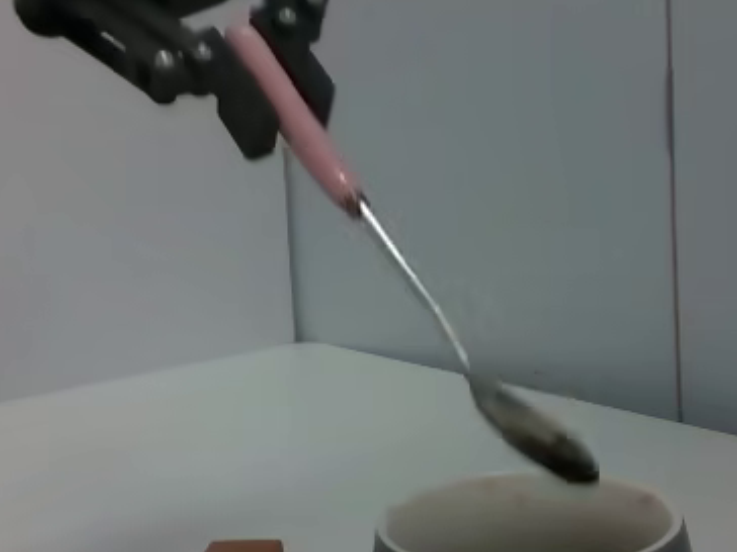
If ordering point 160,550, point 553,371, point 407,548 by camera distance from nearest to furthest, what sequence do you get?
1. point 407,548
2. point 160,550
3. point 553,371

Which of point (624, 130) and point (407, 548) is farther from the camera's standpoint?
point (624, 130)

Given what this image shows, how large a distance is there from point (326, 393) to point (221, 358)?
16.2cm

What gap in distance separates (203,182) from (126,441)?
26.5cm

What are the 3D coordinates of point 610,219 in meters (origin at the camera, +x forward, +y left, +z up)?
(0.740, -0.146, 0.034)

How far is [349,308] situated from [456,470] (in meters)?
0.332

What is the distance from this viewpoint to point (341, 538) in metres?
0.556

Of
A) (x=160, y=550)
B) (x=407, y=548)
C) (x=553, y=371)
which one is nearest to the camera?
(x=407, y=548)

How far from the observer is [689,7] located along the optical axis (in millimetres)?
671

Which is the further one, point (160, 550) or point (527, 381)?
point (527, 381)

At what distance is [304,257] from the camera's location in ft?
3.284

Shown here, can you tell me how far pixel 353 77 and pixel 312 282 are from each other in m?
0.178

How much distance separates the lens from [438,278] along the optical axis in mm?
874

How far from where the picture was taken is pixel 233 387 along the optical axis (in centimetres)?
87.7

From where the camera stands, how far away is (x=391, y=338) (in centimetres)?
93.0

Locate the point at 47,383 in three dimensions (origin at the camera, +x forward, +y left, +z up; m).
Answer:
(0.897, 0.234, -0.078)

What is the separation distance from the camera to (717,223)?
2.226 ft

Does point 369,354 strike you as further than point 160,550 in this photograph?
Yes

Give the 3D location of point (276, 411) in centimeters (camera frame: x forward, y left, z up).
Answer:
(80.2, 6.0, -8.9)

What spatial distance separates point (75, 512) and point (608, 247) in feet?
1.140

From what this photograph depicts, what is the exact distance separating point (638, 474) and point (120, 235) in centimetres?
45.6

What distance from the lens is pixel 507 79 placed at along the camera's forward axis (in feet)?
2.588

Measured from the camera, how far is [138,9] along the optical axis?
0.382 m
